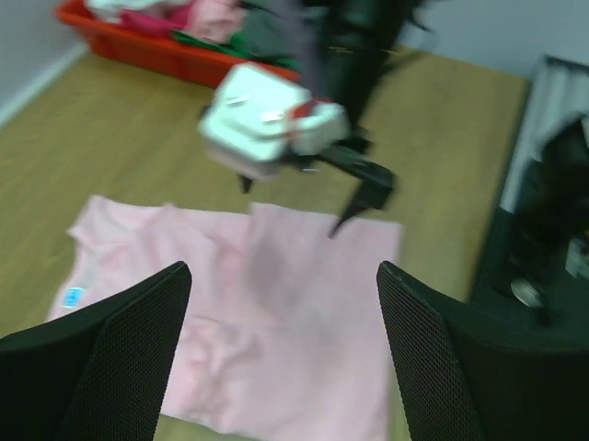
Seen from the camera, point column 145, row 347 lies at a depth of 11 cm.
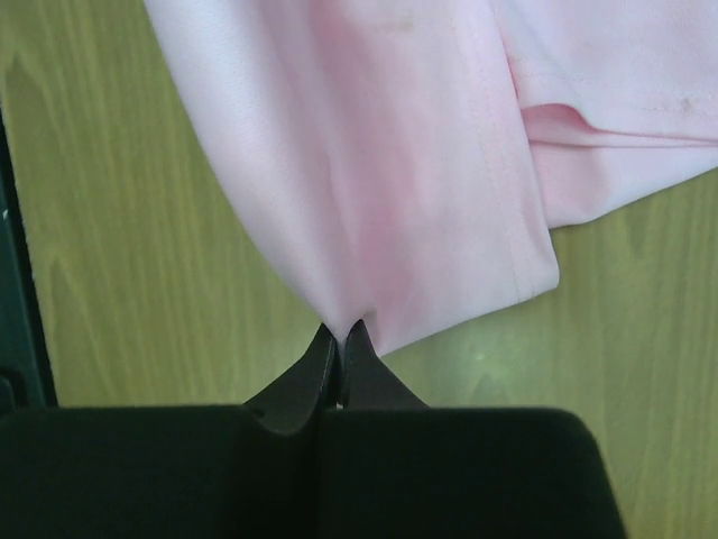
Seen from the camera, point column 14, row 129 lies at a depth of 24 cm.
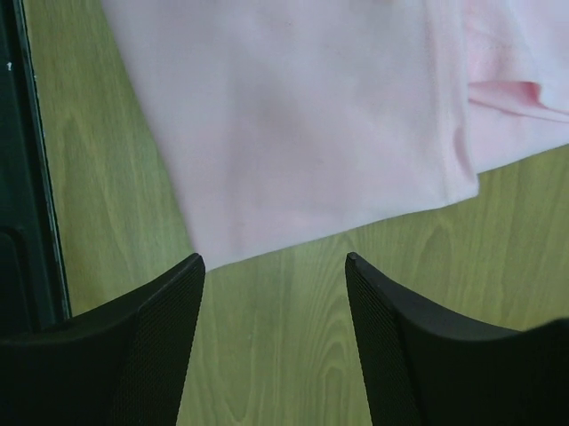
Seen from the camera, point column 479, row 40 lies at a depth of 19 cm.
